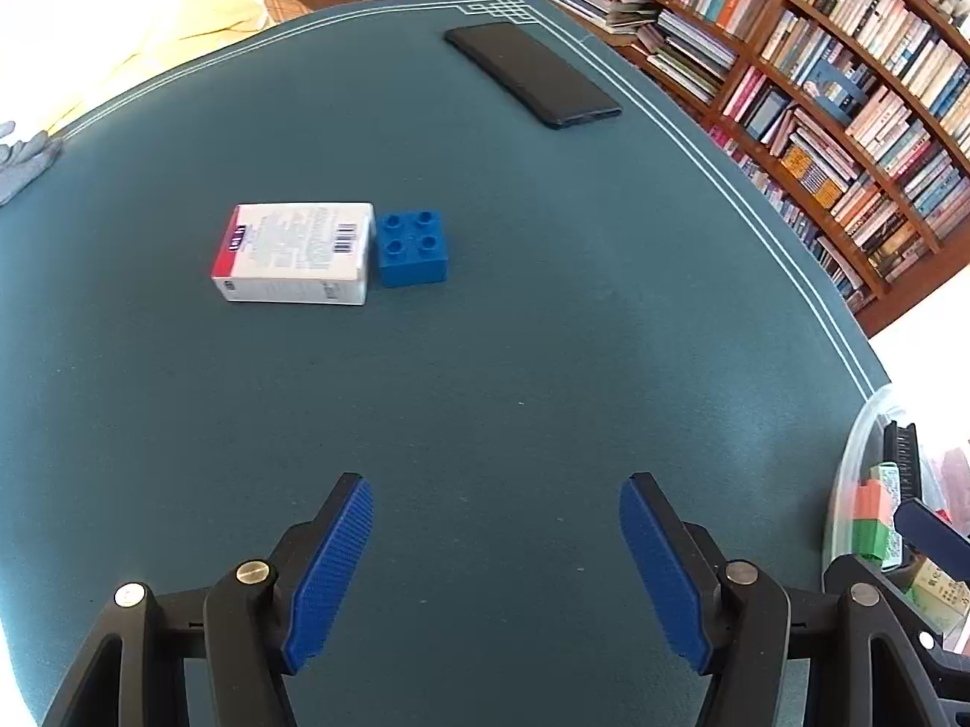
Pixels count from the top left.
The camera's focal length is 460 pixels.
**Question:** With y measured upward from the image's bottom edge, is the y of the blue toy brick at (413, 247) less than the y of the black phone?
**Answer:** yes

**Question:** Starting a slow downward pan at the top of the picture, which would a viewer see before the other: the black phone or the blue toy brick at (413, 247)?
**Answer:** the black phone

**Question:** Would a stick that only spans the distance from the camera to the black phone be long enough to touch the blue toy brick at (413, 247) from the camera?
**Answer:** yes

